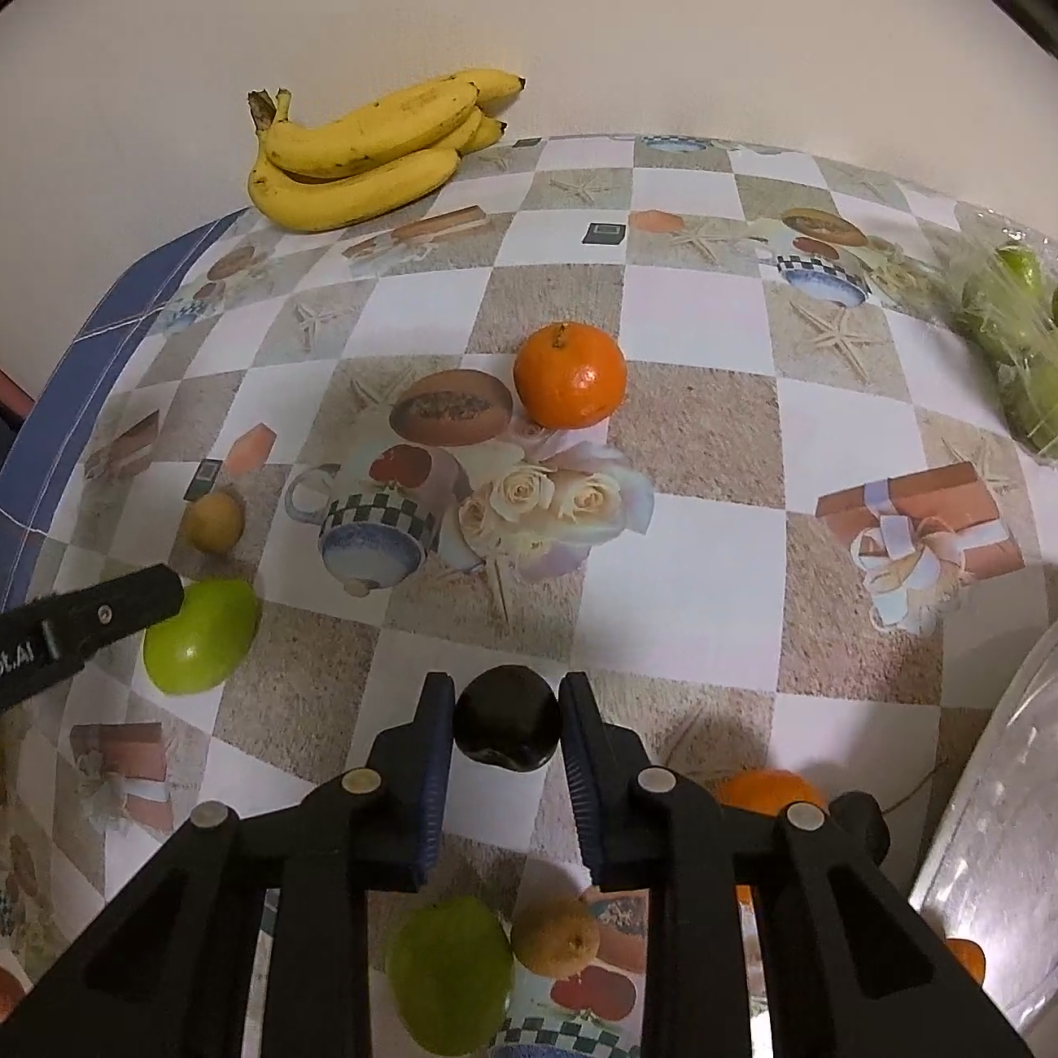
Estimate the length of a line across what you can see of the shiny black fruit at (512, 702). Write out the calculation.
Actual size: about 2.6 cm
Edges: (496, 766), (522, 665)
Size in the image = sqrt((522 - 496)^2 + (766 - 665)^2) = 104 px
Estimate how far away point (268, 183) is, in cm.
26.8
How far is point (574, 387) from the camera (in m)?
0.157
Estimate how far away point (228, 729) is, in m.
0.171
